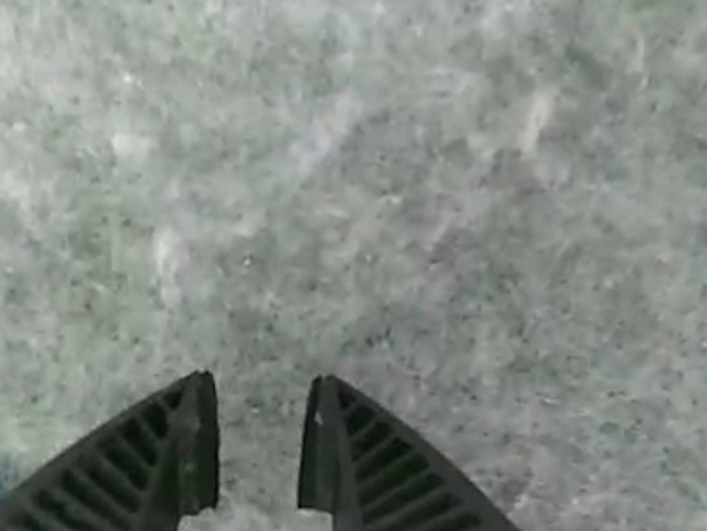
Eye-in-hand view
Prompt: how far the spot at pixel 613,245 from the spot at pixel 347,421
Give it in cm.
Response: 5.4 cm

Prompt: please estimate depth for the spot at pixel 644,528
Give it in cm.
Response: 14.9 cm

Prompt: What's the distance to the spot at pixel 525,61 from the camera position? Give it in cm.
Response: 13.7 cm

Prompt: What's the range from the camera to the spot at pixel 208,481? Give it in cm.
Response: 11.5 cm

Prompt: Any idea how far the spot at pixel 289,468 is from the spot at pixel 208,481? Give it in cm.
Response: 2.4 cm

